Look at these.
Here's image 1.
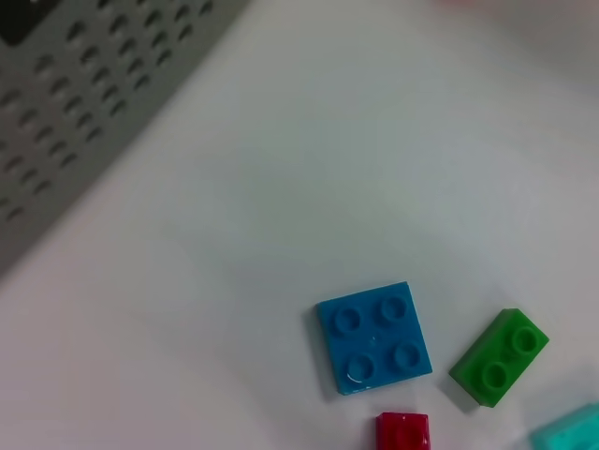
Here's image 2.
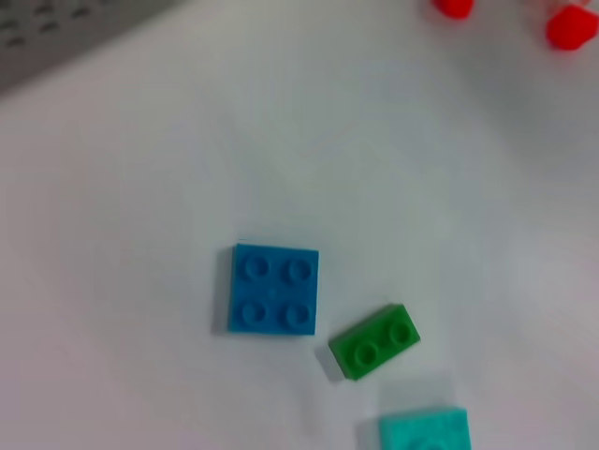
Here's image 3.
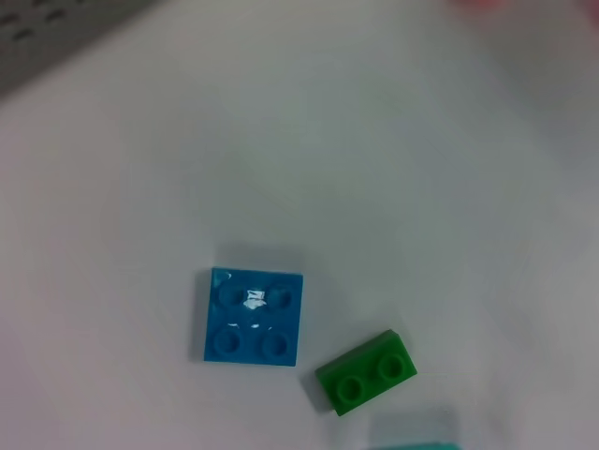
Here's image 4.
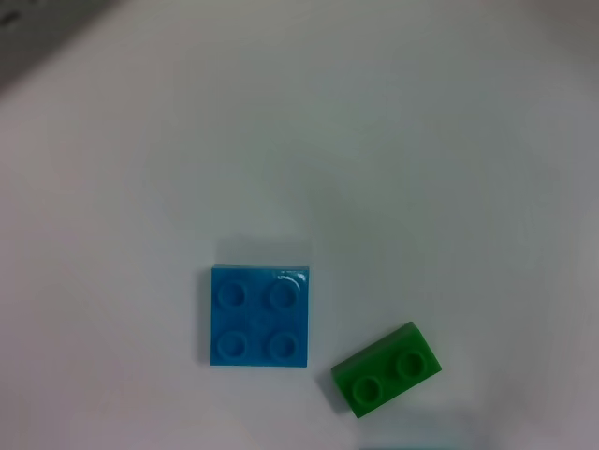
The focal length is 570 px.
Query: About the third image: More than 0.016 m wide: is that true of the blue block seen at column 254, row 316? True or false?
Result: True.
